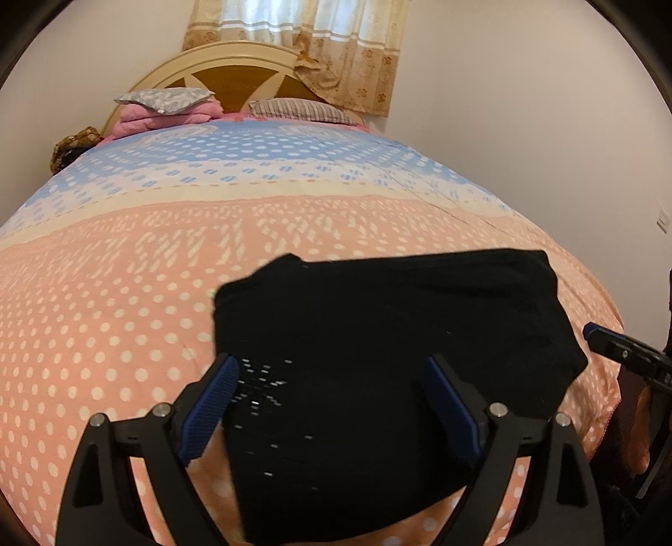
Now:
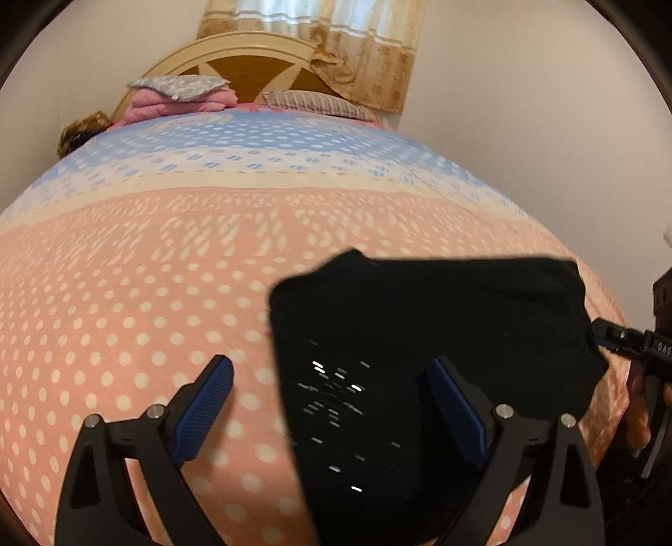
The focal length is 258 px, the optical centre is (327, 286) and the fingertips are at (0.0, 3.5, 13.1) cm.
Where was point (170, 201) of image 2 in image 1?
[147, 217]
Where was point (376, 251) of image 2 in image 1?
[327, 254]
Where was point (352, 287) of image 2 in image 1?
[288, 289]
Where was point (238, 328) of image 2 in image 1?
[194, 331]
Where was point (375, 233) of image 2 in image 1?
[330, 237]
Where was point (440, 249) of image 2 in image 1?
[396, 249]
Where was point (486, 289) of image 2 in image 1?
[432, 286]
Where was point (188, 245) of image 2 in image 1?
[158, 258]
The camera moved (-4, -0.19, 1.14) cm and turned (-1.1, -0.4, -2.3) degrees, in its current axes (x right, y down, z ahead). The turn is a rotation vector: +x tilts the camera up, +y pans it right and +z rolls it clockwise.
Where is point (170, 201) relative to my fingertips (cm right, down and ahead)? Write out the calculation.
Match in image 1: (147, 217)
Lens distortion: too large to triangulate
Depth ≈ 24.9 cm
Right of the camera ≈ -18.5 cm
Down from the camera ≈ -10.0 cm
From the fingertips = (right, down, depth) - fingertips = (-18.5, -10.0, 24.9) - (0.0, 3.5, 13.1) = (-18.5, -13.5, 11.8) cm
Between the fingers? no
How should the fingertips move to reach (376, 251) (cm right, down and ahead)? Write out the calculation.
Match in image 1: (327, 254)
Lens distortion: small
Corrected for the turn = (327, 254) rotated by (1.1, 0.4, 2.3) degrees = (330, 249)
Parallax in x = 330 - 376 = -46 px
Pixels from centre = 330 - 327 = 3 px
Depth = (focal length × move right - pixels from centre × move ahead) / parallax = (258 × (-4) - 3 × 1.14) / (-46) = (-1032 - 3.42) / (-46) = -1035.42 / (-46) = 22.5 cm
Right of the camera = (x - centre x) × depth / focal length = (376 - 327) × 22.5 / 258 = 4.3 cm
Down from the camera = (y - centre y) × depth / focal length = (251 - 286) × 22.5 / 258 = -3.1 cm
From the fingertips = (right, down, depth) - fingertips = (4.3, -3.1, 22.5) - (0.0, 3.5, 13.1) = (4.3, -6.6, 9.4) cm
Between the fingers? no
